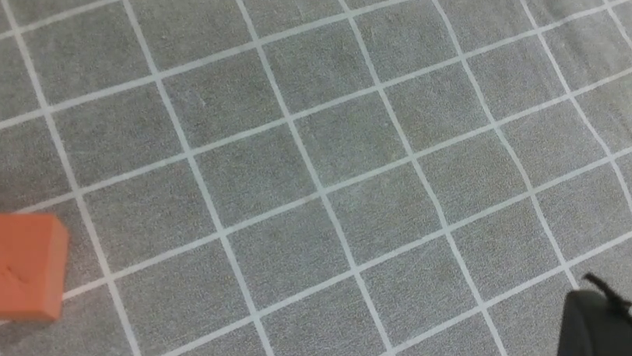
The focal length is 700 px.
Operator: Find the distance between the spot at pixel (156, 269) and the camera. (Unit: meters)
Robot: Estimated at 0.30 m.
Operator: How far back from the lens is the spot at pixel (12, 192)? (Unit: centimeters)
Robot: Roughly 30 cm from the viewpoint.
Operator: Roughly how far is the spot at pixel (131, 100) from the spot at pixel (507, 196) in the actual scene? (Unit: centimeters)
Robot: ~18 cm
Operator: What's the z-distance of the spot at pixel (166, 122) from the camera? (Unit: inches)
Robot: Depth: 13 in.
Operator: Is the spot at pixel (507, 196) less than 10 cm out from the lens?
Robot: Nope.
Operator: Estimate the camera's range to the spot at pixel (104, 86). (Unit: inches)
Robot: I'd estimate 13 in.
